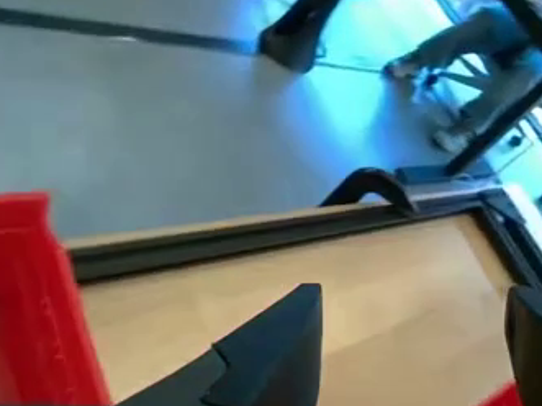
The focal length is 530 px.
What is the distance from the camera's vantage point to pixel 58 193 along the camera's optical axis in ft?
4.470

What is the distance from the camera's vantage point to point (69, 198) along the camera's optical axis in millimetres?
1367

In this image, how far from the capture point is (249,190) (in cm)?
168.1

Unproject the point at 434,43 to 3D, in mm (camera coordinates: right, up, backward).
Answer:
(824, 803, -2592)

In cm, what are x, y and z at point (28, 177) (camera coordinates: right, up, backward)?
(-56.4, 5.8, -135.1)

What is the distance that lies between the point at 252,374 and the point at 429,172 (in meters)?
2.334

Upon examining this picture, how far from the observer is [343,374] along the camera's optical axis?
42.2 cm

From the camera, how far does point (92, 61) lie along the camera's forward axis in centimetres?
169.5

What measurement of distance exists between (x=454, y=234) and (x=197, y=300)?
346 millimetres

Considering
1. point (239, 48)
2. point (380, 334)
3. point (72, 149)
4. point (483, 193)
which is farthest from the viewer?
point (239, 48)

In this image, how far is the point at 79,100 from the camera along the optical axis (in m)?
1.575

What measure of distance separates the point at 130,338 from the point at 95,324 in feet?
0.075

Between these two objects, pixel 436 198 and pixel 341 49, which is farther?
pixel 341 49

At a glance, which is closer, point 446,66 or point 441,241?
point 441,241

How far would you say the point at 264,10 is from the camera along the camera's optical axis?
2.394 meters

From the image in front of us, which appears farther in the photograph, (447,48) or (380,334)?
(447,48)

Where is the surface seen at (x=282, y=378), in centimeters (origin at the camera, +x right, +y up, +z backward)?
(0.2, -2.5, -7.6)

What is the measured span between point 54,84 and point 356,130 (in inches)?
44.62

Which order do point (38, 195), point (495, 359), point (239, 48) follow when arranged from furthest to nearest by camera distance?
point (239, 48) → point (495, 359) → point (38, 195)

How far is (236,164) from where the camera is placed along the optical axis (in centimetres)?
172.7

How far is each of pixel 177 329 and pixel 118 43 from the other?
159.4cm

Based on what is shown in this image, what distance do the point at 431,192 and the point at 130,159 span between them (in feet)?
3.578

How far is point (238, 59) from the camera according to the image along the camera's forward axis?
6.831ft
